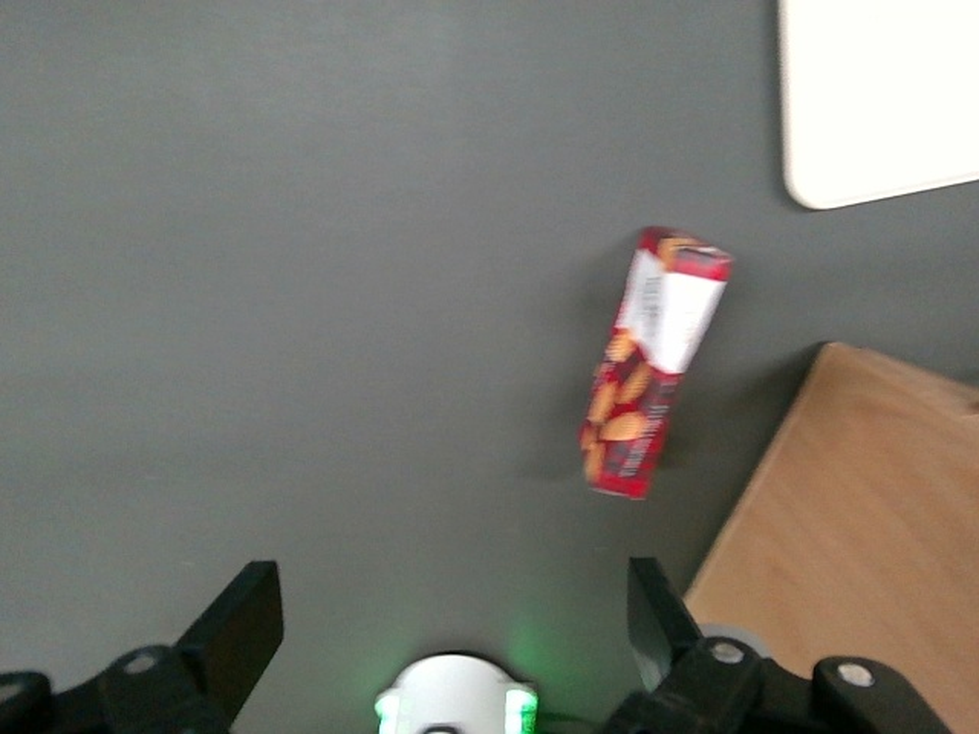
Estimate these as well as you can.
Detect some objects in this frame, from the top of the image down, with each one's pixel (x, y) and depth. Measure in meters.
1. white rectangular board: [880, 98], 0.464 m
2. red snack box: [676, 280], 0.427 m
3. wooden board: [857, 529], 0.431 m

